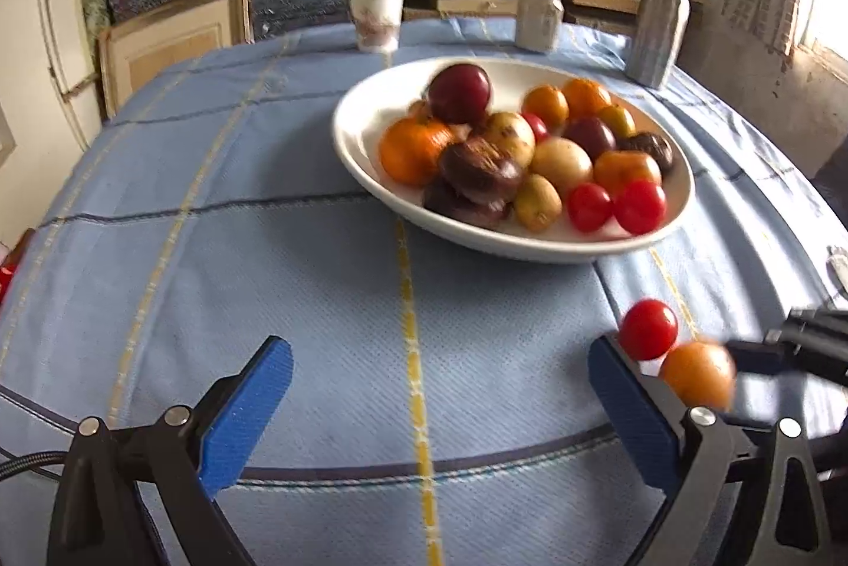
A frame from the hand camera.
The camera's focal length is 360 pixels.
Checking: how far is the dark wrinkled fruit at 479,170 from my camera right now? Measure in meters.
Roughly 0.160 meters.
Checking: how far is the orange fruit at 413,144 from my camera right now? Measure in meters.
Roughly 0.197 meters.
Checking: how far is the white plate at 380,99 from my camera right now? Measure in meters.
Roughly 0.274 meters.
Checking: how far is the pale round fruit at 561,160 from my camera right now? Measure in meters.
Roughly 0.203 meters.
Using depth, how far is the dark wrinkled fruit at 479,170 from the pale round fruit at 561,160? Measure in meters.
roughly 0.071 meters
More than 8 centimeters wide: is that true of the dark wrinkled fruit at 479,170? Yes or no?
no
